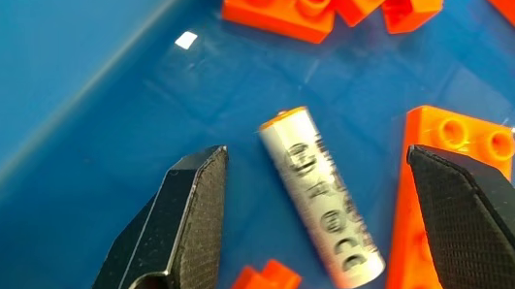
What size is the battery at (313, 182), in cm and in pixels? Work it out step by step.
Real size ≈ 5.1 cm
Opposite edges: (279, 114), (364, 284)
Size in pixels = √((364 − 279)² + (284 − 114)²) = 190 px
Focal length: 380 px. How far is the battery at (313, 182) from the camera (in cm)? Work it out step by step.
Distance = focal length × real size ÷ size in pixels = 380 × 5.1 ÷ 190 = 10.2 cm
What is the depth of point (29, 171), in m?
0.096
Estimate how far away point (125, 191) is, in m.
0.100
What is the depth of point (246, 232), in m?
0.108
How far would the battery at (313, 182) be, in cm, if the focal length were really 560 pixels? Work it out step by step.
Distance = focal length × real size ÷ size in pixels = 560 × 5.1 ÷ 190 = 15.0 cm
